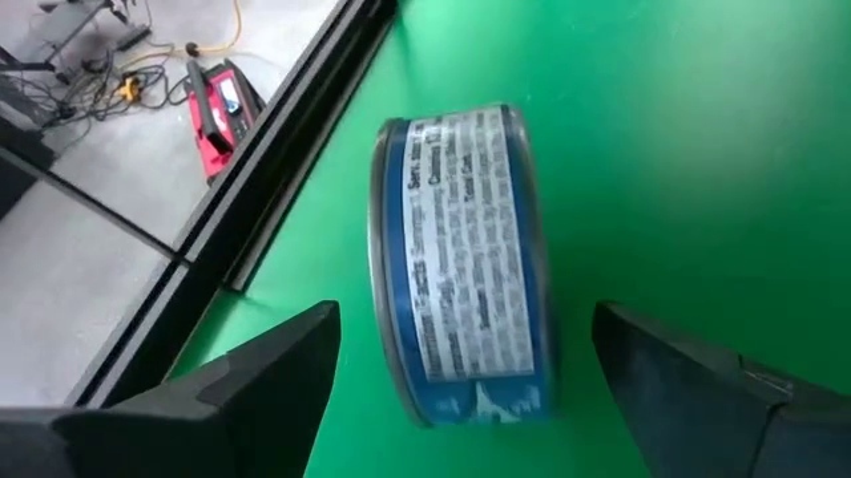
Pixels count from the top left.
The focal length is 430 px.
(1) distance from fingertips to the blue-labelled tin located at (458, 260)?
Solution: Around 2.3 centimeters
